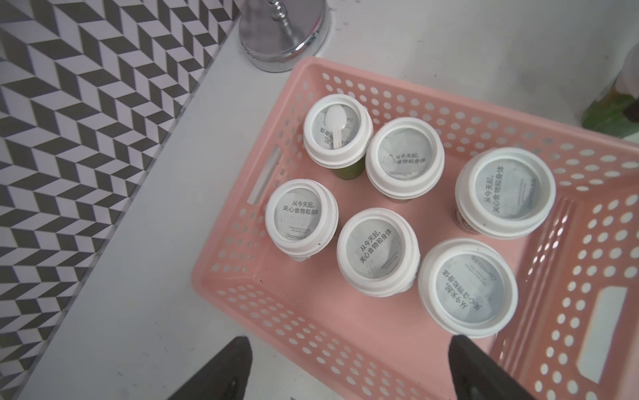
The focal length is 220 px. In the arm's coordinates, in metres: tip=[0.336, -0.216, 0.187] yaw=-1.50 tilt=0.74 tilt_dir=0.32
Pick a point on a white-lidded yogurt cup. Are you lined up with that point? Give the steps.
White-lidded yogurt cup: pixel (467, 284)
Where the gripper would land if it went straight down: (368, 296)
Error right in the picture ≈ 0.083 m
Error up in the picture ≈ 0.016 m
Picture right, in the arm's axes = (cos(yaw), sin(yaw)) = (cos(-1.50), sin(-1.50)) = (0.071, -0.997)
Picture up, in the arm's axes = (-sin(yaw), cos(yaw)) = (0.997, 0.071)
Move = error right · picture right + error up · picture up = 0.083 · (0.071, -0.997) + 0.016 · (0.997, 0.071) = (0.022, -0.082) m
Goal = tip + move = (0.336, -0.216) + (0.022, -0.082) = (0.358, -0.298) m
Length of the move = √(0.022² + (-0.082)²) = 0.085 m
Lined up (within 0.02 m)? 0.085 ≥ 0.02, so no
